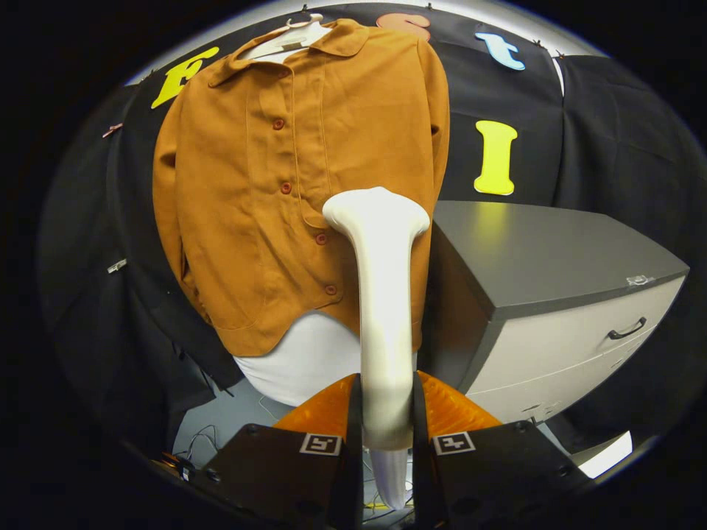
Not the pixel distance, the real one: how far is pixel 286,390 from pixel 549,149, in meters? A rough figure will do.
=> 1.24
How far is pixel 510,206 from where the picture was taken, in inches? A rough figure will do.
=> 14
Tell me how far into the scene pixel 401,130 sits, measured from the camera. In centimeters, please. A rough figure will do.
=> 24
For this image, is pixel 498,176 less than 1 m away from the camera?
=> Yes
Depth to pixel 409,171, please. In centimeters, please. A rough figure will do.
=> 26
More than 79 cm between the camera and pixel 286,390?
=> No
